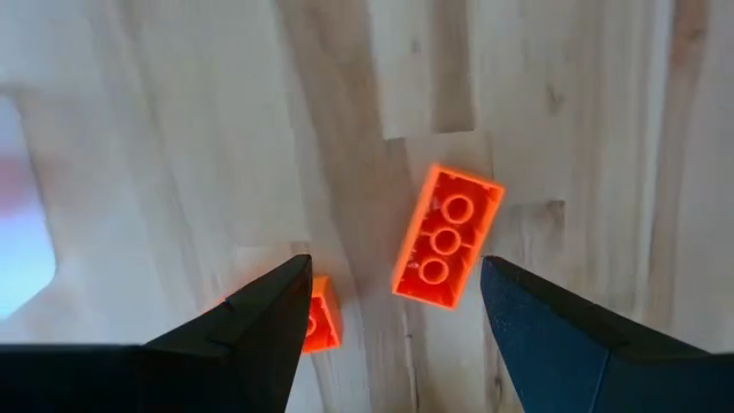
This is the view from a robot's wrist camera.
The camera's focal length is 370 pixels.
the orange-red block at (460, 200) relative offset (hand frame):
0.031 metres to the right / 0.002 metres up / 0.065 metres forward
